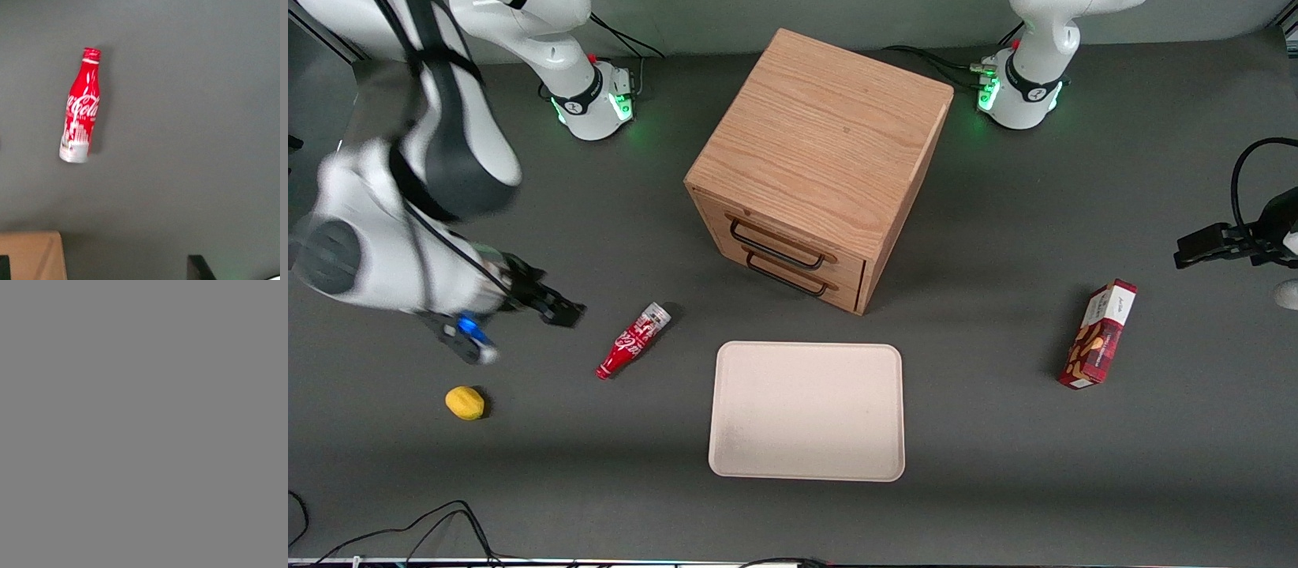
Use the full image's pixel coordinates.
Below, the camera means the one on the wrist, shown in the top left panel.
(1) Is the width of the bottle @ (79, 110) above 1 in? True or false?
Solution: True.
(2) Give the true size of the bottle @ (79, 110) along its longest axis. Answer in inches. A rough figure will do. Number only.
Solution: 7
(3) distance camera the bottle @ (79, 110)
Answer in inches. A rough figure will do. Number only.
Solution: 19
